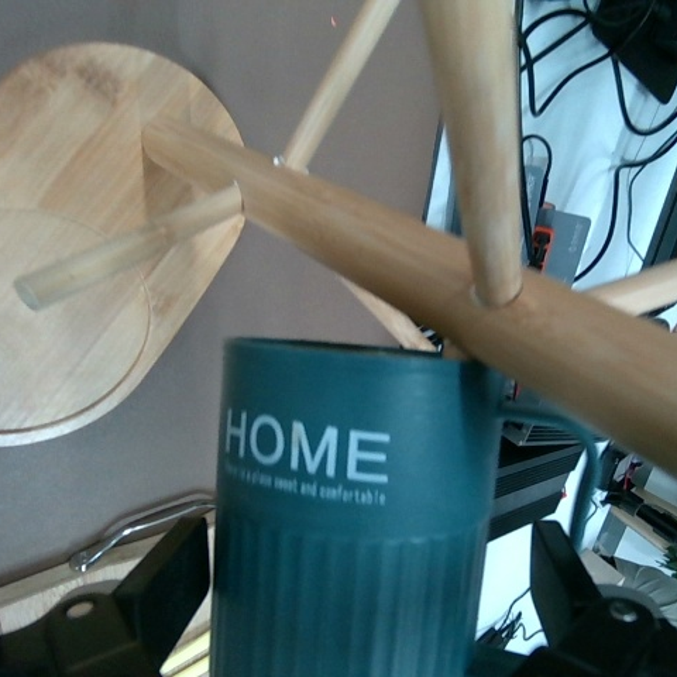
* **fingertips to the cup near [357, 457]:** 5.8 cm
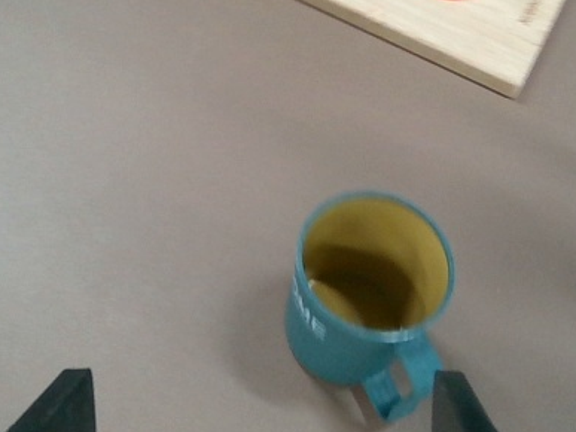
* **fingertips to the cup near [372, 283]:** 22.6 cm
